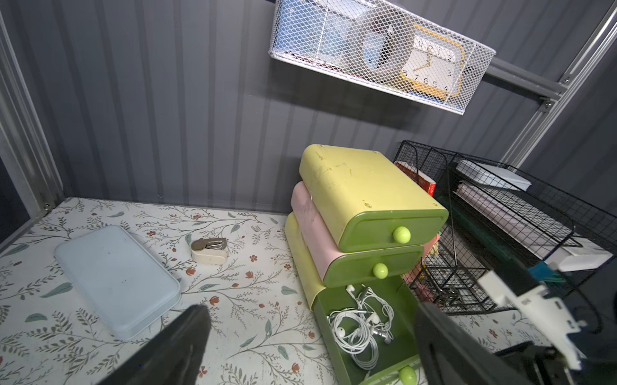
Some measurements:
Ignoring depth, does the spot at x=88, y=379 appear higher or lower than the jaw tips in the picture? In the picture, the spot at x=88, y=379 appears lower than the jaw tips.
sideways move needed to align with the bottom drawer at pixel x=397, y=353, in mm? Just about 151 mm right.
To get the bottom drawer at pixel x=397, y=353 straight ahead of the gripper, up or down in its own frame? You'd move down.
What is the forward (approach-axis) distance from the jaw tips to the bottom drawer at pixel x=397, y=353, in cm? Estimated 14.8 cm.
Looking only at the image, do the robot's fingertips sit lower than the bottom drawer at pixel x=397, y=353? No.
